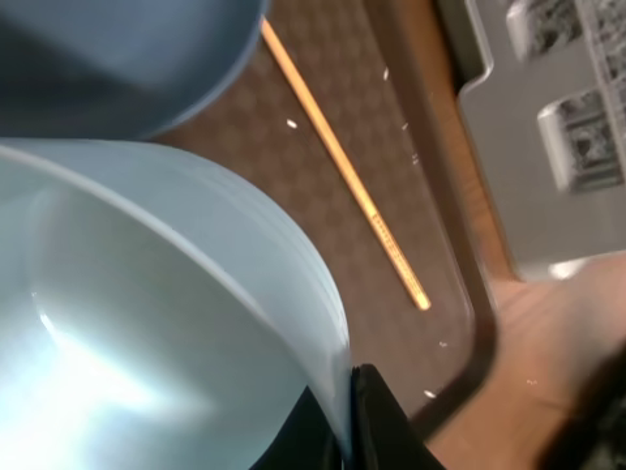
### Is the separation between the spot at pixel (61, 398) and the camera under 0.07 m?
No

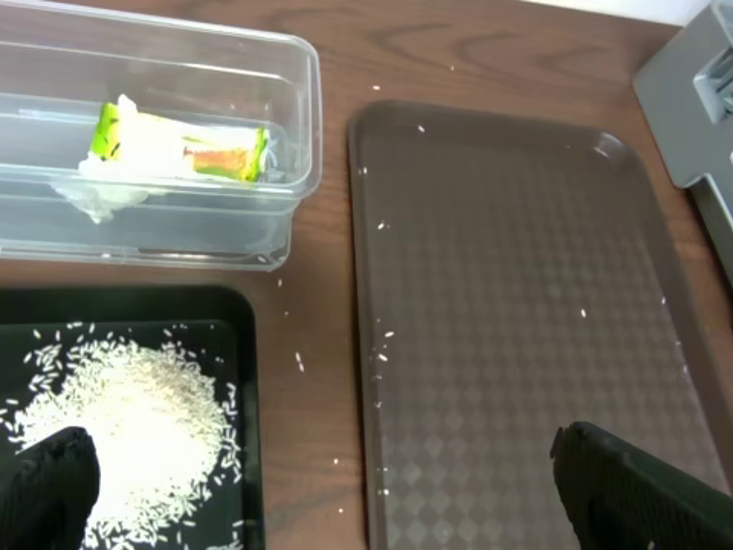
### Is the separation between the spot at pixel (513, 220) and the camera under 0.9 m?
Yes

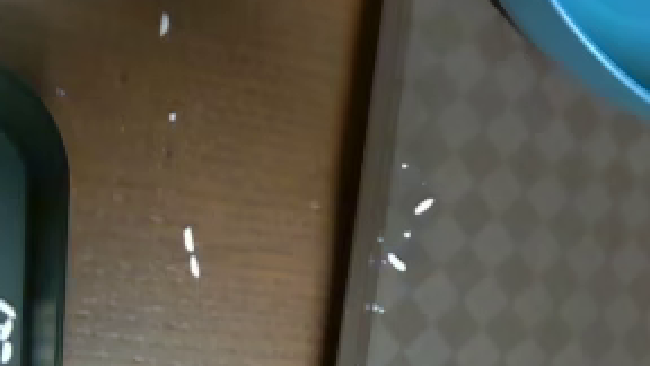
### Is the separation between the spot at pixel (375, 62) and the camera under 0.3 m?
Yes

